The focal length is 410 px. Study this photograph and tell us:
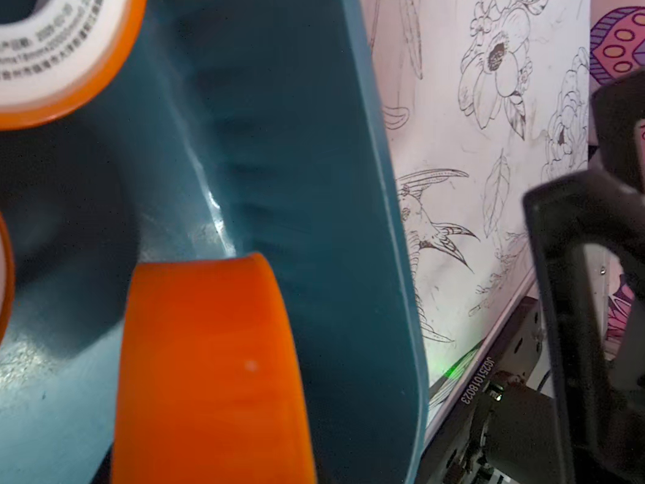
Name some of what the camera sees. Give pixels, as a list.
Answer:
- box wall [270, 85]

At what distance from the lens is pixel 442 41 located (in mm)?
237

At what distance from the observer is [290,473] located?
0.208 ft

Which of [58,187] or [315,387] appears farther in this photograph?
[315,387]

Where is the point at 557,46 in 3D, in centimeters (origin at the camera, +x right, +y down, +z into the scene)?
(17.3, -14.3, 35.8)

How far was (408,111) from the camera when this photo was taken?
0.229 meters

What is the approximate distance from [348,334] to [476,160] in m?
0.198

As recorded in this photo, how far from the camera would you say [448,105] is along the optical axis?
0.256 meters

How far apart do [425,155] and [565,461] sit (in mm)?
149

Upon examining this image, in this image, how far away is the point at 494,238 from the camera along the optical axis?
13.69 inches

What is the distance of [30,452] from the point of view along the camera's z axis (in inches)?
4.46

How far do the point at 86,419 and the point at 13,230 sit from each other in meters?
0.065

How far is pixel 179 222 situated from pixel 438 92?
0.174 m

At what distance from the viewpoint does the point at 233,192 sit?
13.6cm

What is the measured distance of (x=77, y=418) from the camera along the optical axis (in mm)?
122

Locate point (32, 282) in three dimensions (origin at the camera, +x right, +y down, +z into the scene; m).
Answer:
(-0.080, 0.011, 0.101)

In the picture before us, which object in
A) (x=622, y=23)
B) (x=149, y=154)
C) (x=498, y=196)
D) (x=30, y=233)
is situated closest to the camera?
(x=30, y=233)

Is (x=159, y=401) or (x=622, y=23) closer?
(x=159, y=401)
